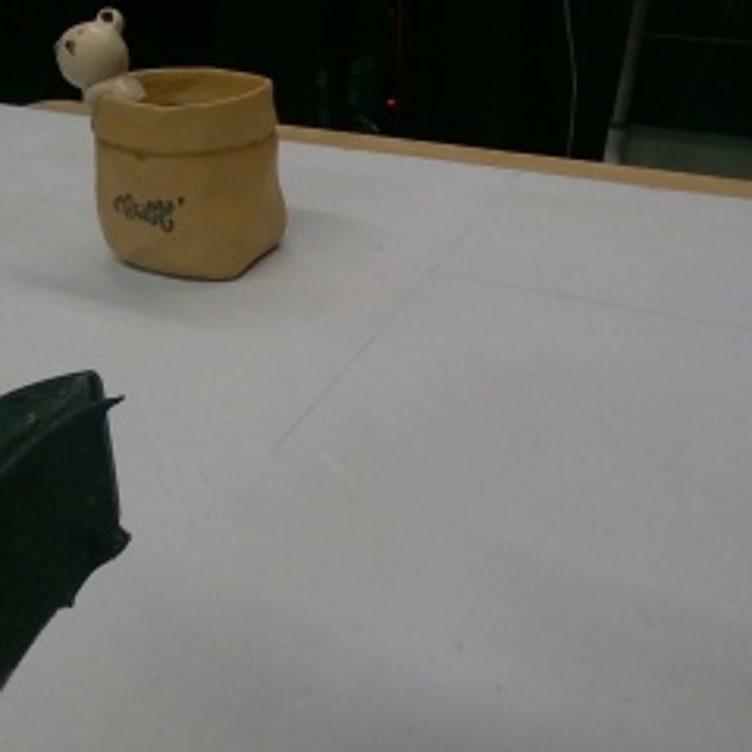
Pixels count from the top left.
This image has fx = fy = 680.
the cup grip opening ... 79 mm
